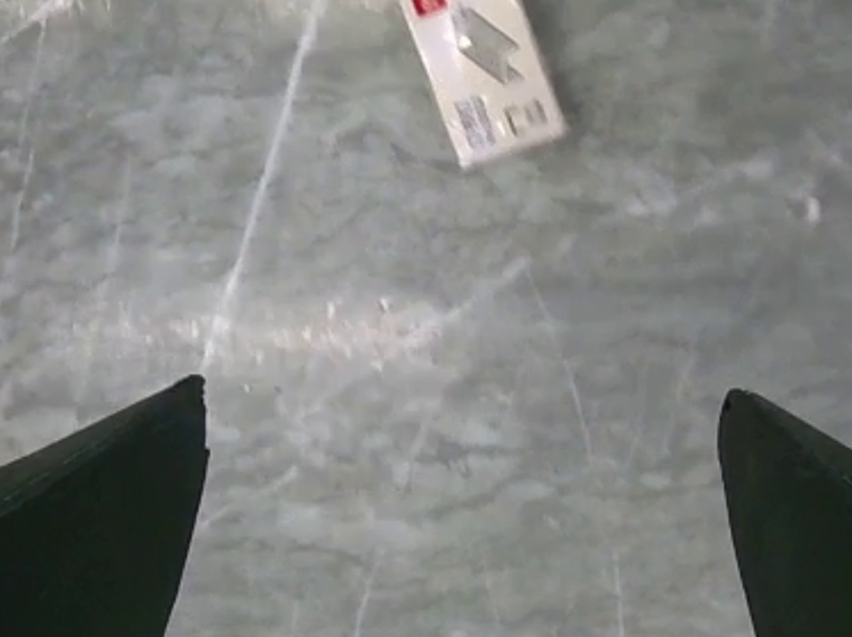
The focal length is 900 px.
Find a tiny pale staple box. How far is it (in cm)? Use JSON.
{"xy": [462, 5], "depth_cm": 23.9}
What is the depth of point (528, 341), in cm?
27.8
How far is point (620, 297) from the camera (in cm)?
27.1
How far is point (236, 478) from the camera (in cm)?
30.5
